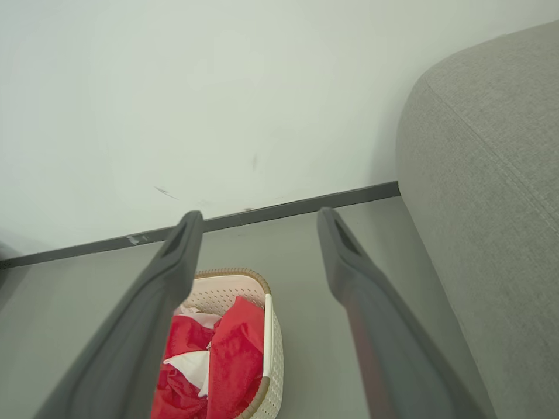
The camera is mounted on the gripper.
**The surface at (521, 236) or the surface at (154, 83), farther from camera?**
The surface at (154, 83)

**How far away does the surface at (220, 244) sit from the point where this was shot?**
Roughly 30.2 inches

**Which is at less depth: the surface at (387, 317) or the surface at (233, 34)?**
The surface at (387, 317)

